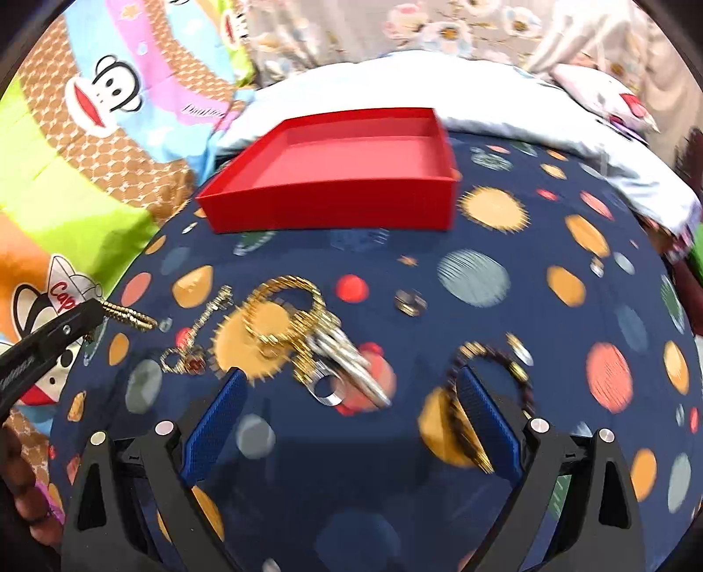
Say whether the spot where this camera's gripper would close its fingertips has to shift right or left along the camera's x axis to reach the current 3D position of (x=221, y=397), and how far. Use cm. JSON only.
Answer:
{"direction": "left", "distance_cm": 5.0}

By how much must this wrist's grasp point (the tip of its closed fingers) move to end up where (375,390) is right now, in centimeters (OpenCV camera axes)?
(1.1, 1.6, 1.6)

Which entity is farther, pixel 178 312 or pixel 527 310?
pixel 178 312

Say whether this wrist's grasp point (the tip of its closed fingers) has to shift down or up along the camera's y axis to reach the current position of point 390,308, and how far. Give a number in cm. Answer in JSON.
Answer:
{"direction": "up", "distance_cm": 2.8}

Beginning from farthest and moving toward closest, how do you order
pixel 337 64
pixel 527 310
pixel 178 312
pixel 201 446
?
pixel 337 64, pixel 178 312, pixel 527 310, pixel 201 446

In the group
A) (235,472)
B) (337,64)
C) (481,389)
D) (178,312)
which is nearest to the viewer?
(481,389)

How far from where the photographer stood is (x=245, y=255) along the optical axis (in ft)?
0.780

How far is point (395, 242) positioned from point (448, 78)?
78.1 centimetres

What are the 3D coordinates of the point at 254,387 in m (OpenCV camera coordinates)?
(-0.063, 0.058, 0.159)

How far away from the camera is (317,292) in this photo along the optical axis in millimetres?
193

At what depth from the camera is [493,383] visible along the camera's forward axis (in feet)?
0.452

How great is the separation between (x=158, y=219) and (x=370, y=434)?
1.373 ft

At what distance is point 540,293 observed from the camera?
16.7 centimetres

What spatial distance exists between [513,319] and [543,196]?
18.6 cm

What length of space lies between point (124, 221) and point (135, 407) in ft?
0.901

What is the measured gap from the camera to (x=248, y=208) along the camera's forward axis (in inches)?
9.11

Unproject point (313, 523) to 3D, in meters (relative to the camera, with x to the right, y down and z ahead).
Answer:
(-0.021, 0.118, 0.104)

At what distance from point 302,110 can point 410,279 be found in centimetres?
44.3

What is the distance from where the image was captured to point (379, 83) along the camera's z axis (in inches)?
21.53

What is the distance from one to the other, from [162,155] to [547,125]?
0.709 m

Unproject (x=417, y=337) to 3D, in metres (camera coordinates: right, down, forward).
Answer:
(0.040, 0.025, 0.165)

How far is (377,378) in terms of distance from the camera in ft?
0.500

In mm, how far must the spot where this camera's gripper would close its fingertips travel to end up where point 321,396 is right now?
36

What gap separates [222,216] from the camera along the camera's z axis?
0.241 m

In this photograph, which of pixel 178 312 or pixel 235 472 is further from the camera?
pixel 178 312

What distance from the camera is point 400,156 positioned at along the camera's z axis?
31.6 centimetres

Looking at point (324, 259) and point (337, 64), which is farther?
point (337, 64)
